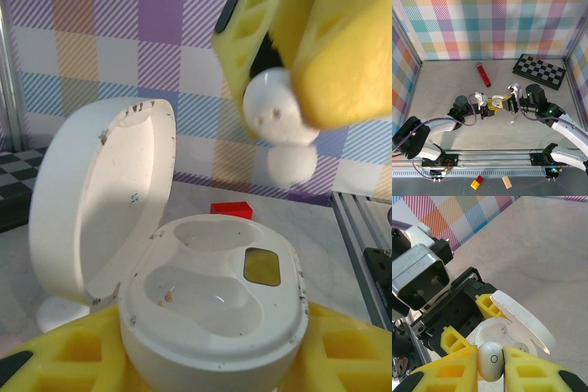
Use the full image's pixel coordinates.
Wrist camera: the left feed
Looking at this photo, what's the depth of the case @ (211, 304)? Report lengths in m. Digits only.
0.063
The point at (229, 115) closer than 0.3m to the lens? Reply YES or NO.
NO
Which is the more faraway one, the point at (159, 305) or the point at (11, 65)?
point at (11, 65)
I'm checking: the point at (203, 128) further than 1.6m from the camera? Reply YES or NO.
NO
